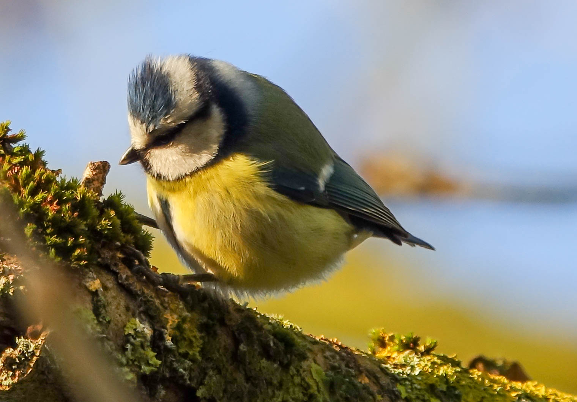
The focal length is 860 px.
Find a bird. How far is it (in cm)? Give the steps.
Location: (246, 178)
Opposite edges: (128, 77), (341, 259)
Size in the image = sqrt((341 - 128)^2 + (259 - 77)^2) = 280 px
True size: about 7.0 cm
Distance from the camera = focal length * true size / size in the image = 860 * 7.0 / 280 = 21.5 cm
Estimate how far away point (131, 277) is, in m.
0.170
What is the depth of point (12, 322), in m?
0.155
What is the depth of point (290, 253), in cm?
20.9
